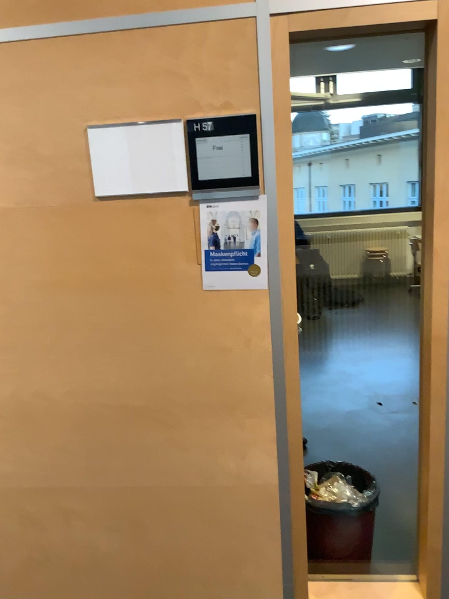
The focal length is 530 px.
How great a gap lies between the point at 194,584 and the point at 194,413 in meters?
0.68

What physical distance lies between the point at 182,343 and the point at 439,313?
2.70 ft

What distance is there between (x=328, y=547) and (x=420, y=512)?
1.46 feet

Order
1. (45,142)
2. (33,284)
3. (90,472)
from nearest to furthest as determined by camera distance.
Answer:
(45,142) < (33,284) < (90,472)

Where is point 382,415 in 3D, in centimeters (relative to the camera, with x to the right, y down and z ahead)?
(106, 78, 355)

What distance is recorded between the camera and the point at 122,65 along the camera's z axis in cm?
158

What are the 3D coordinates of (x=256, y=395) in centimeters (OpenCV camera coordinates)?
(11, 32, 177)

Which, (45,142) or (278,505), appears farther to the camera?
(278,505)

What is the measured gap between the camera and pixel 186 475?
186 centimetres

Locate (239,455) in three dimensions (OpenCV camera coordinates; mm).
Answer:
(50, 539, 1828)

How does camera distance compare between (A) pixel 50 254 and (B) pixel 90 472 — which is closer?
(A) pixel 50 254

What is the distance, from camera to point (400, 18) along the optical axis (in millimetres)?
1491

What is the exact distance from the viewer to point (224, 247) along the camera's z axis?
5.46 feet

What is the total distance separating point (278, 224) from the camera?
5.37 ft

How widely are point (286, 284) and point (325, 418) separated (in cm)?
212

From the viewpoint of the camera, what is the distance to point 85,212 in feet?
5.53

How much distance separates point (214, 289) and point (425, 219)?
0.69 metres

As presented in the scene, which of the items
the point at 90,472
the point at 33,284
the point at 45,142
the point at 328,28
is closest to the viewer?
the point at 328,28

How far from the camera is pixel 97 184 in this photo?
1.66 metres

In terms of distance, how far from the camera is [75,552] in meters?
1.97

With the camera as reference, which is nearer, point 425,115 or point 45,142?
point 425,115

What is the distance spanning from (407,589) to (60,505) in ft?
4.29

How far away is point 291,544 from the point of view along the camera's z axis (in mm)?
1912
